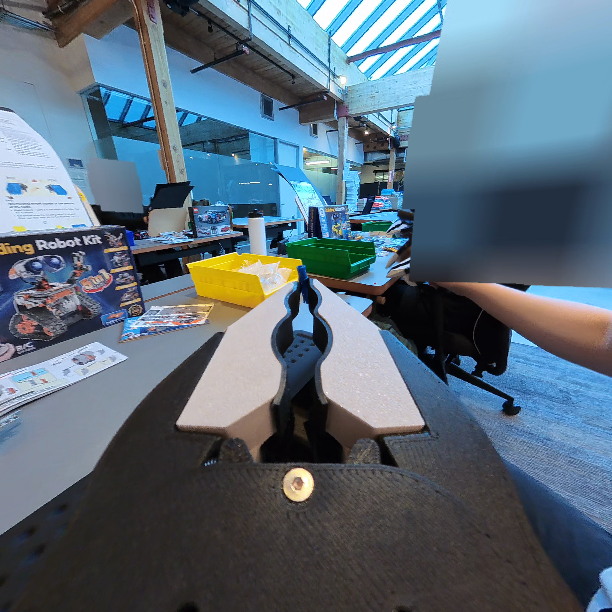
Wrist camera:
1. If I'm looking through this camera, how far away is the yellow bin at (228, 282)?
around 0.712 m
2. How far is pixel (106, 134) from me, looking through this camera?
around 3.667 m
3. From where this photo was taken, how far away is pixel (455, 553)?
around 0.042 m
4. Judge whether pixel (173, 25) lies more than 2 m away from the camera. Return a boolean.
true
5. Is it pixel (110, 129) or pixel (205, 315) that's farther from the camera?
pixel (110, 129)
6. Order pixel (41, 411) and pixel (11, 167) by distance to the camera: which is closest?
pixel (41, 411)
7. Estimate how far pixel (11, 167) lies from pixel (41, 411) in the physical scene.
around 0.561 m
